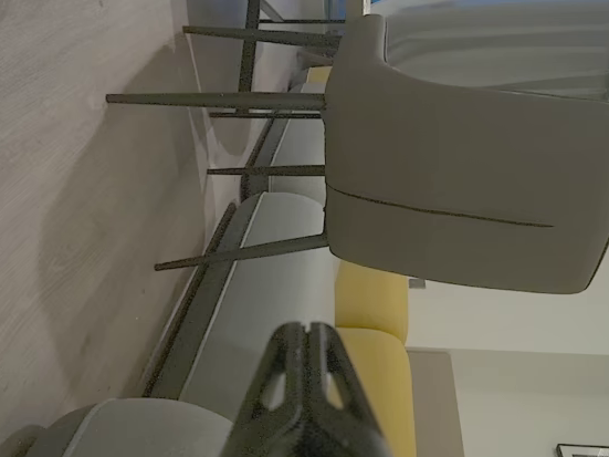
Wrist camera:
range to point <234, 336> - 1.22 m.
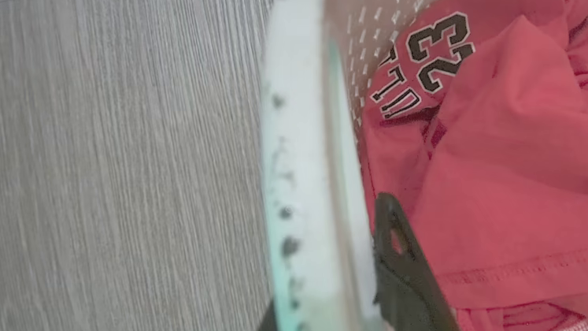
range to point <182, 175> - 0.25 m.
